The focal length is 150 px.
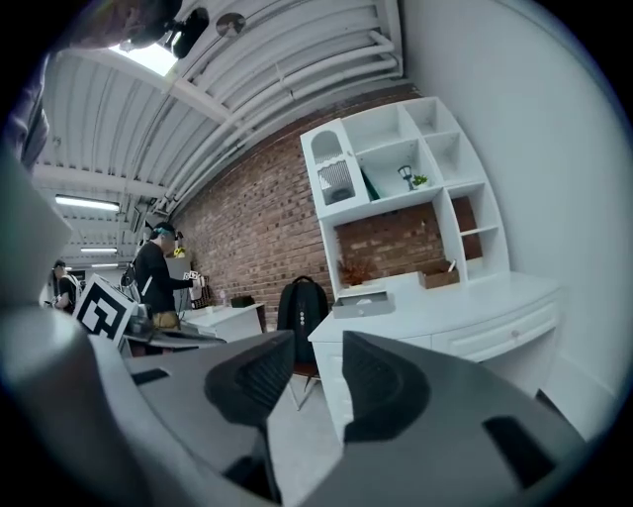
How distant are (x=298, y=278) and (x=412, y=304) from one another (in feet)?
2.309

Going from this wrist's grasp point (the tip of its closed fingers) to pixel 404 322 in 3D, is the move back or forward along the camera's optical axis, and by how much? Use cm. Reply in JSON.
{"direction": "forward", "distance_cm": 33.0}

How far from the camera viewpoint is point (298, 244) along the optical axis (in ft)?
4.100

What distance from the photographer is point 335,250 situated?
98.4cm

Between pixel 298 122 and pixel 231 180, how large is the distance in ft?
3.415

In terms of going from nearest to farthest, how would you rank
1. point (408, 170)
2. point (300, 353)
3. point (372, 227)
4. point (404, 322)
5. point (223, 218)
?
point (404, 322) < point (408, 170) < point (300, 353) < point (372, 227) < point (223, 218)

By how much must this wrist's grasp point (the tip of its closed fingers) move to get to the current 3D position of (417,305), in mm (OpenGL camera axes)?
(421, -158, -424)

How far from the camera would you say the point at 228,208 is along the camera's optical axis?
5.230 feet

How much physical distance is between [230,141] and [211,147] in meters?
0.351

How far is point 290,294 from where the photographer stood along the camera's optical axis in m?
0.898

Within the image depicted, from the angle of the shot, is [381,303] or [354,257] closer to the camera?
[381,303]

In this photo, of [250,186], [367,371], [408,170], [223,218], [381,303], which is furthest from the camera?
[223,218]

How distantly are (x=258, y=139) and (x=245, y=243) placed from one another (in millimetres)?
1247

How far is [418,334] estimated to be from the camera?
0.353 meters

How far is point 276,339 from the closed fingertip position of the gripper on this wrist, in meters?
0.027

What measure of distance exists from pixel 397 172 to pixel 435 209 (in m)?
0.356

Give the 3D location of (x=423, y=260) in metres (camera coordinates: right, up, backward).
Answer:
(0.728, -0.045, -0.897)

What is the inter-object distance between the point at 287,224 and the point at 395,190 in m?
0.896

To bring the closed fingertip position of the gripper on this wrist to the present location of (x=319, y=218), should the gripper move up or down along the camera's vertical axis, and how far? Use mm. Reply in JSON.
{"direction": "up", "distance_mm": 259}

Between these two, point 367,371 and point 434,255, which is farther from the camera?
point 434,255

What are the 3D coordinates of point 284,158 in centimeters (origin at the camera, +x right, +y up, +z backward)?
(-32.7, 94.4, -131.2)

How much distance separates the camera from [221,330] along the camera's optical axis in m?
0.938

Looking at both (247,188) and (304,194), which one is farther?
(247,188)

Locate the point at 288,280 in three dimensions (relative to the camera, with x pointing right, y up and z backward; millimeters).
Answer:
(-256, -232, -1287)

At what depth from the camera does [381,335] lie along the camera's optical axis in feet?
1.324

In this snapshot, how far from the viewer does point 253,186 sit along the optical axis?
4.739 ft

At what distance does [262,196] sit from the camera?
1.393 meters
